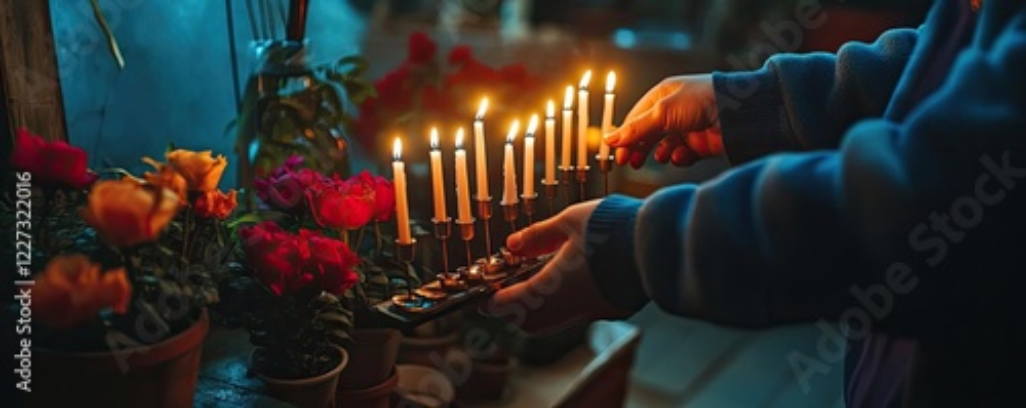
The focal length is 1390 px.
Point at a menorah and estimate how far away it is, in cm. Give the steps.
Position in the image: (511, 212)
Opposite edges: (384, 322), (614, 76)
Size in pixels = sqrt((614 - 384)^2 + (322 - 76)^2) = 337 px
Real size: about 29.9 cm
Depth = focal length * real size / size in pixels = 1390 * 29.9 / 337 = 123.3 cm
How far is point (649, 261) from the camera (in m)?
1.012
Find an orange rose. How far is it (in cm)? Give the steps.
Position in the image: (130, 212)
Opposite edges: (83, 212), (177, 210)
Size in pixels = sqrt((177 - 83)^2 + (212 - 210)^2) = 94 px
Real size: about 6.5 cm
Depth = focal length * real size / size in pixels = 1390 * 6.5 / 94 = 96.1 cm
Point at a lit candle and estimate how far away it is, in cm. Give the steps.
Position in the image: (401, 193)
Opposite edges: (397, 138), (405, 242)
Size in pixels = sqrt((405 - 397)^2 + (242 - 138)^2) = 104 px
Real size: about 9.1 cm
Depth = focal length * real size / size in pixels = 1390 * 9.1 / 104 = 121.6 cm
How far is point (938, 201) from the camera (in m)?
0.948
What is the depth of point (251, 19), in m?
1.514
